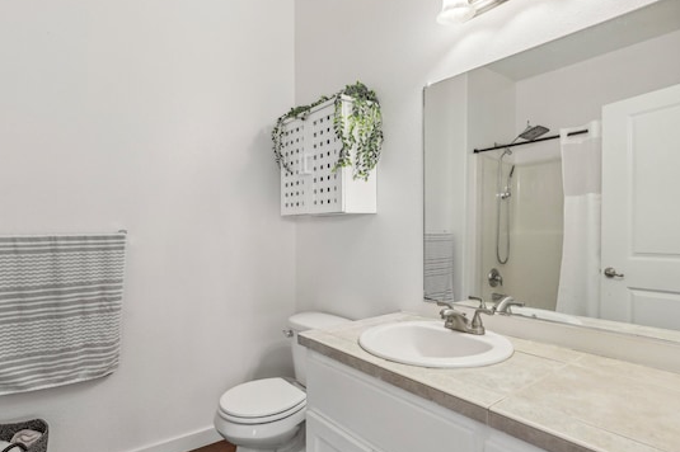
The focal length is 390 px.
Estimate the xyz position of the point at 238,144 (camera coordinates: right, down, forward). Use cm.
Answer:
(-60, -48, 226)

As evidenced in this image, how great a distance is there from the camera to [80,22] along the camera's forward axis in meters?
1.77

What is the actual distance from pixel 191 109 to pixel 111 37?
474 mm

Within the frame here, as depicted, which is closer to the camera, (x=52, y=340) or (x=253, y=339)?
(x=52, y=340)

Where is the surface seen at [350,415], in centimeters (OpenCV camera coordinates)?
(3, 58, 119)

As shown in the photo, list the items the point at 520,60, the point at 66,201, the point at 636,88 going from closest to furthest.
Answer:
the point at 636,88
the point at 520,60
the point at 66,201

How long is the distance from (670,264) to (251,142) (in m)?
1.96

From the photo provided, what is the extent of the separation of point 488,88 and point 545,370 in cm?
99

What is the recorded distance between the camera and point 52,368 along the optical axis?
1.63 meters

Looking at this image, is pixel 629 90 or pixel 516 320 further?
pixel 516 320

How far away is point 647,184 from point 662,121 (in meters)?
0.17

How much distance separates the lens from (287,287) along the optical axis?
2.46 m

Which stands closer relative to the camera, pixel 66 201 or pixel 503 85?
pixel 503 85

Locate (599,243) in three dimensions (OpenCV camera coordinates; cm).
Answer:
(77, 5, 121)

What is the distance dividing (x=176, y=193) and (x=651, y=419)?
201 cm

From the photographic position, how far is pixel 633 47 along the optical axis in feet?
3.79

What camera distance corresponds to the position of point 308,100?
238 cm

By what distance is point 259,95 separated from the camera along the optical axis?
2.35m

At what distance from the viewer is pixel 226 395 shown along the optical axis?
1736 mm

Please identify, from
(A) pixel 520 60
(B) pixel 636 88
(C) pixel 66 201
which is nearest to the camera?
(B) pixel 636 88

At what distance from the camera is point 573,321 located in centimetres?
125

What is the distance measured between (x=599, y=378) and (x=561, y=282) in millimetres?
352

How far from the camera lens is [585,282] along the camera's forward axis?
1.23 m
